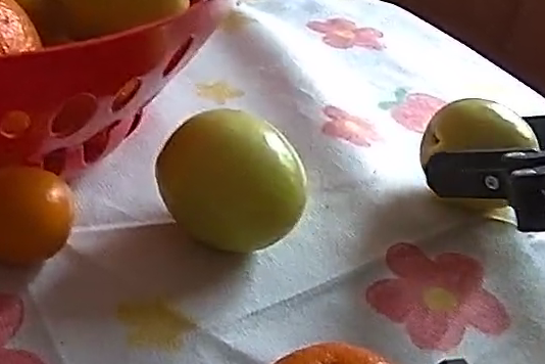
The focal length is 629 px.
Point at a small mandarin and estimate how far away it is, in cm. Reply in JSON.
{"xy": [21, 211], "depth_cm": 20.4}
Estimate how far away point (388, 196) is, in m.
0.264
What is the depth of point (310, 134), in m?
0.295
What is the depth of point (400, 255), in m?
0.236
